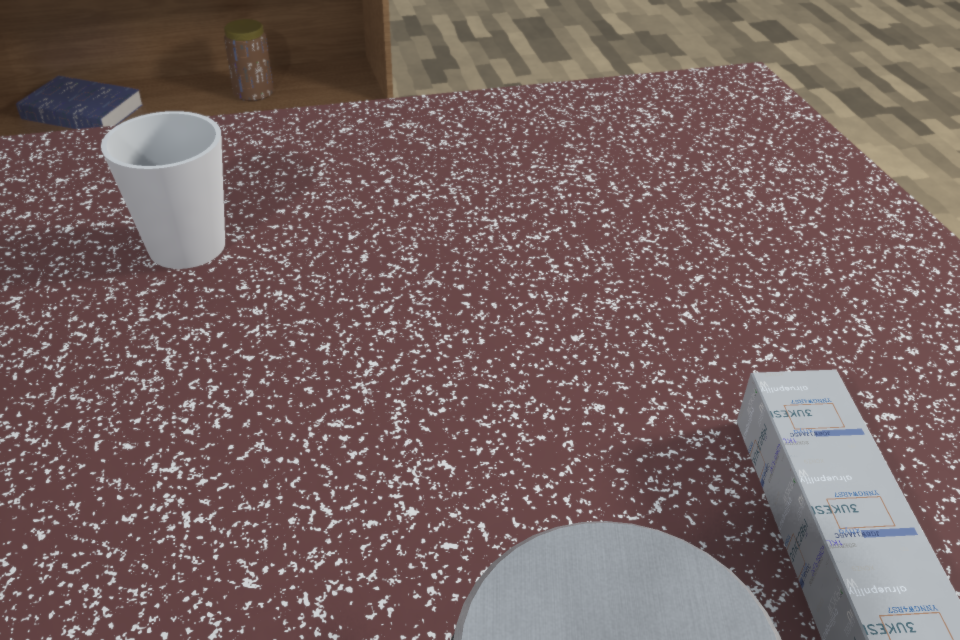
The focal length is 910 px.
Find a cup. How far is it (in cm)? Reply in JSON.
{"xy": [175, 191], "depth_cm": 51.8}
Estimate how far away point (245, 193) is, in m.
0.63
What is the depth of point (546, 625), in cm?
20.9
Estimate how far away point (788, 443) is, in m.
0.41
